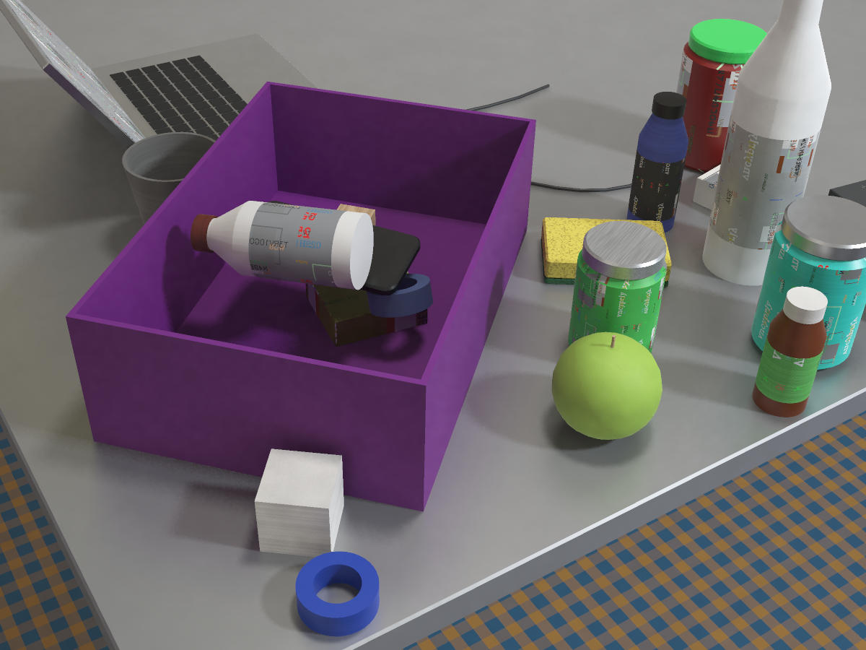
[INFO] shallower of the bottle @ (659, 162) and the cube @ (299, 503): The cube.
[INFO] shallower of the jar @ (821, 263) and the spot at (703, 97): The jar @ (821, 263).
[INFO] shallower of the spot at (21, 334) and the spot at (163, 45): The spot at (21, 334).
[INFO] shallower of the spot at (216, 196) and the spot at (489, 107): The spot at (216, 196).
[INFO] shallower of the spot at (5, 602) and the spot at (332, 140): The spot at (332, 140).
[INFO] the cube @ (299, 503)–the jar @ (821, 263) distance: 0.441 metres.
